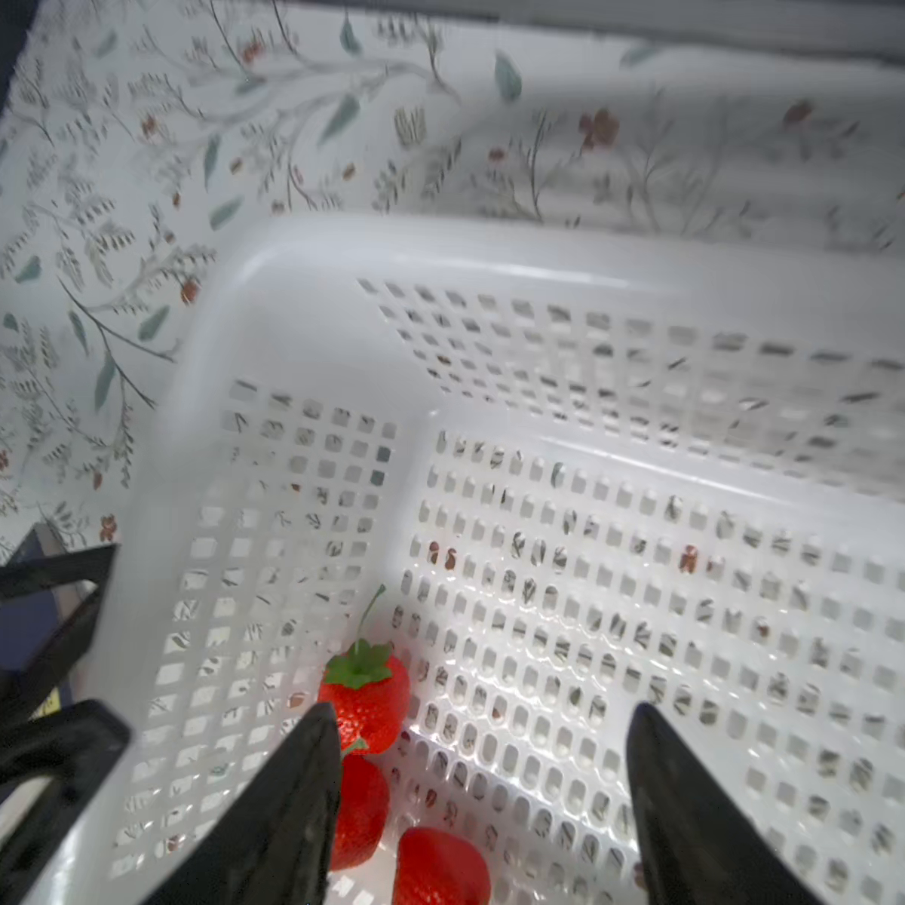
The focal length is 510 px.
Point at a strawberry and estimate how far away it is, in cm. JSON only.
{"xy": [442, 875], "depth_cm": 19.5}
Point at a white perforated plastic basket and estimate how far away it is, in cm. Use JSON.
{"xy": [834, 504], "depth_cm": 18.1}
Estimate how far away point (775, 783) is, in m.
0.180
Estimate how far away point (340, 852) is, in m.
0.081
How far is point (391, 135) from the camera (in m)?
0.273
